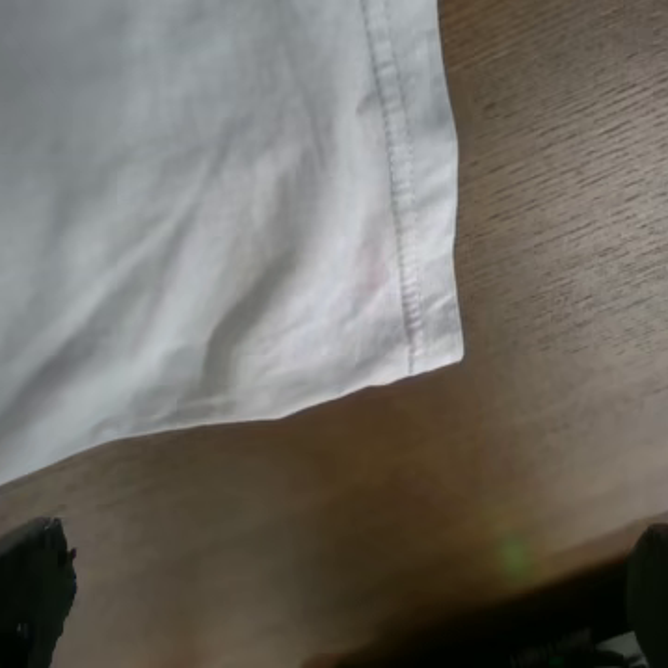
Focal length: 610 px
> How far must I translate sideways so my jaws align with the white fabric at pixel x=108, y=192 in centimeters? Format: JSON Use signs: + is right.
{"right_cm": -7.2}
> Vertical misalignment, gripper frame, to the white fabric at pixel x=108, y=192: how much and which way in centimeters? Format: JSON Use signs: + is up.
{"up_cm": 3.4}
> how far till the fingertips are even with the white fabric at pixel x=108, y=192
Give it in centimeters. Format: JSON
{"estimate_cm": 10.8}
